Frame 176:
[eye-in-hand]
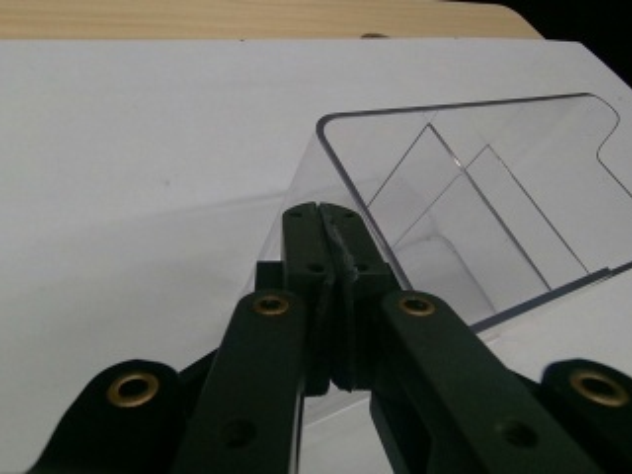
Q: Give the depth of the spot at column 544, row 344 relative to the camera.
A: Maybe 23.0 centimeters.
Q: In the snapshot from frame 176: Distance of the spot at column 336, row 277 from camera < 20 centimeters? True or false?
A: true
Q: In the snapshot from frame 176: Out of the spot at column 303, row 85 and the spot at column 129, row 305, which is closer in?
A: the spot at column 129, row 305
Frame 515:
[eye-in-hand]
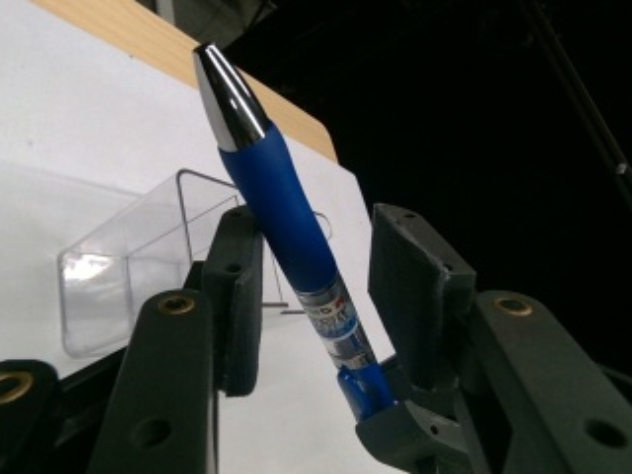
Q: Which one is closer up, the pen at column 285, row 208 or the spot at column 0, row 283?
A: The pen at column 285, row 208 is closest.
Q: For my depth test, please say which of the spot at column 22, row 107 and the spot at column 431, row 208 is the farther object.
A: That would be the spot at column 431, row 208.
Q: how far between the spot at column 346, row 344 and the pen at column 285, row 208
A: Roughly 5.0 centimeters in a straight line.
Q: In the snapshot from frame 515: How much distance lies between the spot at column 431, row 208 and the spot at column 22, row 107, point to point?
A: It comes to 100.7 centimeters.
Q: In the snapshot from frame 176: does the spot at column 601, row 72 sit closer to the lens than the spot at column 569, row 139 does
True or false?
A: false
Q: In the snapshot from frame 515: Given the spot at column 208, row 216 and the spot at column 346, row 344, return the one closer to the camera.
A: The spot at column 346, row 344 is the nearer one.
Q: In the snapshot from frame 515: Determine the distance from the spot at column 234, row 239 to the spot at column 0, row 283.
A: The distance is about 17.8 centimeters.
